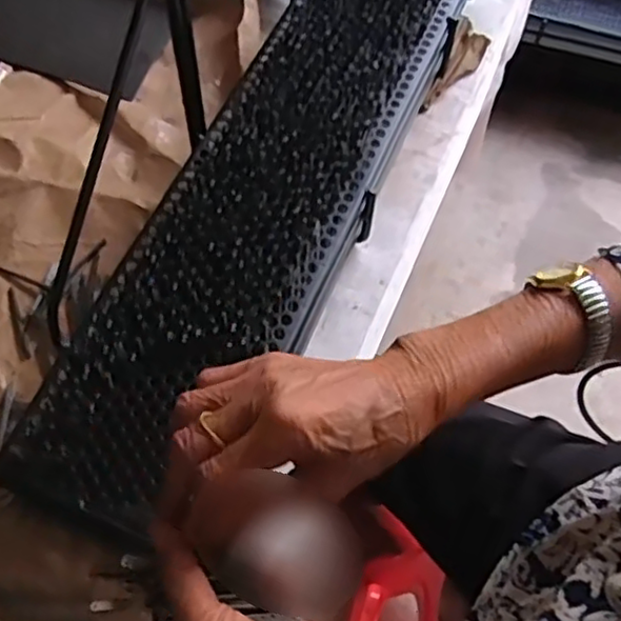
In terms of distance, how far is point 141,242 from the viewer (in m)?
0.500

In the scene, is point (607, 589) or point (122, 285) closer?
point (607, 589)

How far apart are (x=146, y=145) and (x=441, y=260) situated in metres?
0.816

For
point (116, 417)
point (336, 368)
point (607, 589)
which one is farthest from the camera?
point (116, 417)

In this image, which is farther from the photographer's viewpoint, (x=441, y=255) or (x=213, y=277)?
(x=441, y=255)

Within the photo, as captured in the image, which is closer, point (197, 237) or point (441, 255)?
point (197, 237)

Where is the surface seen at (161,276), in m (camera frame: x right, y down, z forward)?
(-0.105, -0.024, 0.465)

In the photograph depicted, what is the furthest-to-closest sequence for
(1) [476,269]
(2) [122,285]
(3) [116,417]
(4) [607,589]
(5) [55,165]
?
(1) [476,269], (5) [55,165], (2) [122,285], (3) [116,417], (4) [607,589]

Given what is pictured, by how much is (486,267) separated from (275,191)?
2.939 ft

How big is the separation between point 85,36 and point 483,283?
869mm

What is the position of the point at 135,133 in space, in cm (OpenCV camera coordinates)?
(-16.7, -16.8, 63.4)

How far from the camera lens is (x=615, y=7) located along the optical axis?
156.4cm

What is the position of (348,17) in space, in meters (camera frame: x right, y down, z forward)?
(0.033, -0.261, 0.617)

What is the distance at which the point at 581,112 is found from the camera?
151.3 centimetres

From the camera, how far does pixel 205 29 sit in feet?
2.356

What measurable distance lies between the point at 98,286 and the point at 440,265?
0.887m

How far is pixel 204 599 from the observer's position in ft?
1.040

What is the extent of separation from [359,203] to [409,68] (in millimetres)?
147

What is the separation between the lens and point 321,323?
54.8 centimetres

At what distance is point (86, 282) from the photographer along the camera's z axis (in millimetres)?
553

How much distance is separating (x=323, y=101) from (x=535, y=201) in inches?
39.90

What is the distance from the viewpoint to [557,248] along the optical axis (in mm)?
1356

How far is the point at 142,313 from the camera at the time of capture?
1.477ft
